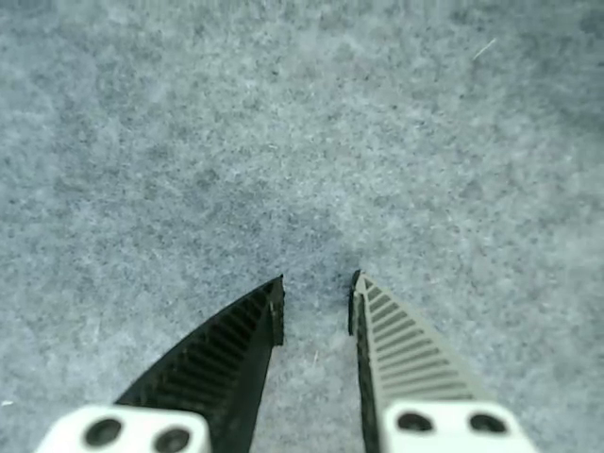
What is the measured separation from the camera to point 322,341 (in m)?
0.127

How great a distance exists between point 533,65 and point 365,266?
2.75 inches

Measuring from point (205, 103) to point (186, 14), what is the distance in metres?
0.024

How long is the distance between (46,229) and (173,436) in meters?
0.087

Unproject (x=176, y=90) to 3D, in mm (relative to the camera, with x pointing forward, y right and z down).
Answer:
(120, -35, -38)

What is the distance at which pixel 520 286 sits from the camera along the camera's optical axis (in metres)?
0.121

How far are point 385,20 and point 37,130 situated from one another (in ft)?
0.339

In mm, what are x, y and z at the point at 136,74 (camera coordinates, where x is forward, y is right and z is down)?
(120, -46, -42)

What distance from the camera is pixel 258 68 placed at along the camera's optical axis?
0.118 metres

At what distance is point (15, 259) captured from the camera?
5.11 inches

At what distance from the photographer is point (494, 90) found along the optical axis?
11.5cm

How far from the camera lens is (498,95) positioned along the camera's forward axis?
115mm

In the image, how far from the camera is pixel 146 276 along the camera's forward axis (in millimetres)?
128

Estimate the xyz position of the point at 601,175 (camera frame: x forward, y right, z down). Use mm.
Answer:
(116, 81, -13)

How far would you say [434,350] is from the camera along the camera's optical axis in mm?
92

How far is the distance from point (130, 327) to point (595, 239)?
136 millimetres

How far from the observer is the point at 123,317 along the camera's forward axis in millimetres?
130

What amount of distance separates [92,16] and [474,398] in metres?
0.133
